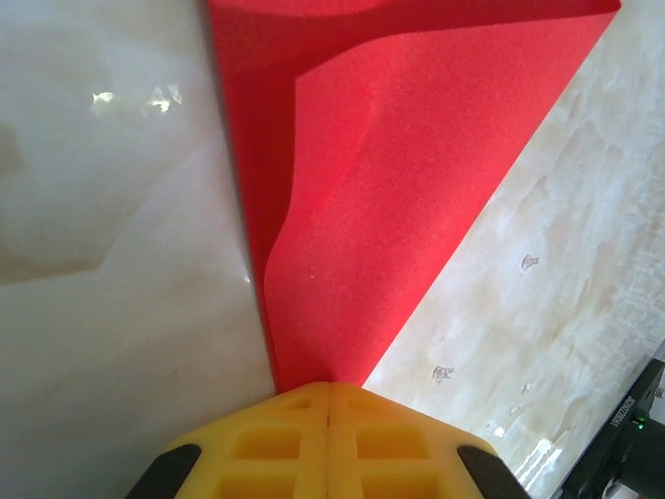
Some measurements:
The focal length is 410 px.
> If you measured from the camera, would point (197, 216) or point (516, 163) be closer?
point (197, 216)
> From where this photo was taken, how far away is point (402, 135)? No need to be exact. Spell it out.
eight centimetres
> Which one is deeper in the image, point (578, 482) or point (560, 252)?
point (578, 482)
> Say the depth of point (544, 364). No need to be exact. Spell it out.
nineteen centimetres
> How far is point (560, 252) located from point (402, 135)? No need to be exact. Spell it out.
eleven centimetres
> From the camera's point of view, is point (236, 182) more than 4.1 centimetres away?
yes
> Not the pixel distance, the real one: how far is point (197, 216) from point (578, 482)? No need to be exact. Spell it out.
thirty-seven centimetres
